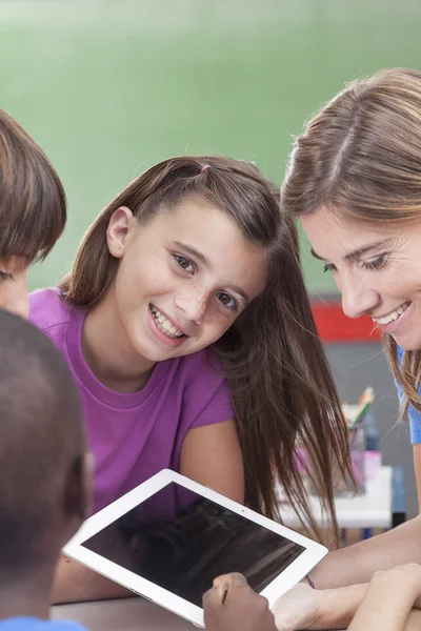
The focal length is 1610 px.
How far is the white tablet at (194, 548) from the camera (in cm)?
205.1
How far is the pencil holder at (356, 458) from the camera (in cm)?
321.6
